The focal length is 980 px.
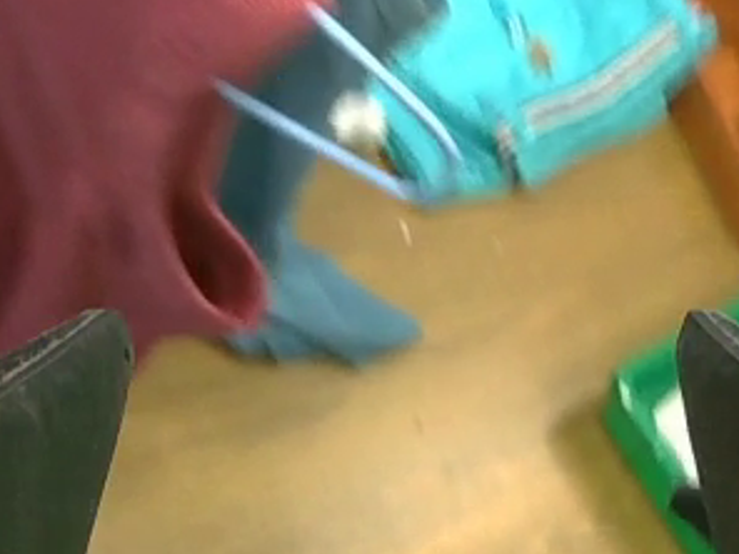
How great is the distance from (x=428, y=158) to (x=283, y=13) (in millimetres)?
426

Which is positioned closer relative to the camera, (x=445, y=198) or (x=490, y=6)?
(x=445, y=198)

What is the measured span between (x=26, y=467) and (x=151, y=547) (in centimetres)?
45.1

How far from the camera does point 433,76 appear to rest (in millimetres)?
682

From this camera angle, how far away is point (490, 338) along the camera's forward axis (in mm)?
637

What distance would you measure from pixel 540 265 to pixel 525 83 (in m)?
0.134

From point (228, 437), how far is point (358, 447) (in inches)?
2.99

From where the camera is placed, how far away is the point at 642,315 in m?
0.666

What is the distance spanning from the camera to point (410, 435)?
23.60 inches

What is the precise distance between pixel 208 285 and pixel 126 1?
16.0 cm

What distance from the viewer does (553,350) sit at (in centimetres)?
64.2

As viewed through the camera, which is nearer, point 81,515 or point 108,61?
point 81,515

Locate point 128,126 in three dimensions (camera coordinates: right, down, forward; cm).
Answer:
(-7.7, -4.9, 31.9)

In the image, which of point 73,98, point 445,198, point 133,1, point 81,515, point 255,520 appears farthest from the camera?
point 445,198

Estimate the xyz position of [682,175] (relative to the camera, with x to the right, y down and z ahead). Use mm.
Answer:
(238, -77, 724)

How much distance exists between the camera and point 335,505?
1.880 ft

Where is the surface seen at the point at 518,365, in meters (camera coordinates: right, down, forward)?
(0.097, 0.057, 0.632)

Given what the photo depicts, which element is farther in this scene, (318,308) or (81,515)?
(318,308)

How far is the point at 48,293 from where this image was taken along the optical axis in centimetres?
43.4

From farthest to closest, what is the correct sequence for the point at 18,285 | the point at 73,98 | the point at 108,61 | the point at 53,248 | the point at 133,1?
the point at 18,285 > the point at 53,248 > the point at 73,98 > the point at 108,61 > the point at 133,1

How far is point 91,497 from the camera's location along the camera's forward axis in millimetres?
140

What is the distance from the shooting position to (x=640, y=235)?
693 mm

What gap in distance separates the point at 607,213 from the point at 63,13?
1.593 ft
